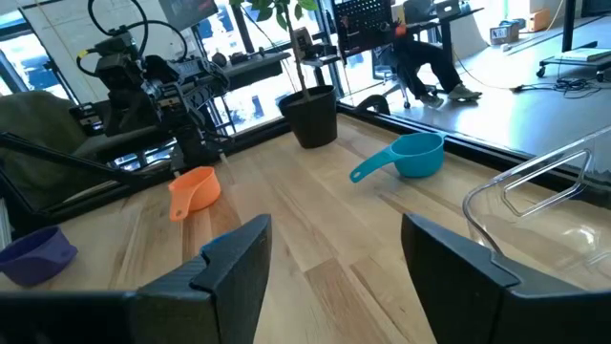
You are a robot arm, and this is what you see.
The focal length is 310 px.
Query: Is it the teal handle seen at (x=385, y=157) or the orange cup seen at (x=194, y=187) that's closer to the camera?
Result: The teal handle is in front.
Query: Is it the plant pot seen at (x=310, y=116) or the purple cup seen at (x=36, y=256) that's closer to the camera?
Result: The purple cup is in front.
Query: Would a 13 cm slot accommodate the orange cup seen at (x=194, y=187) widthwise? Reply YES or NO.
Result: YES
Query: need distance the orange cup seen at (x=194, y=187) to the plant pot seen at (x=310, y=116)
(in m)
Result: Straight line: 0.249 m.
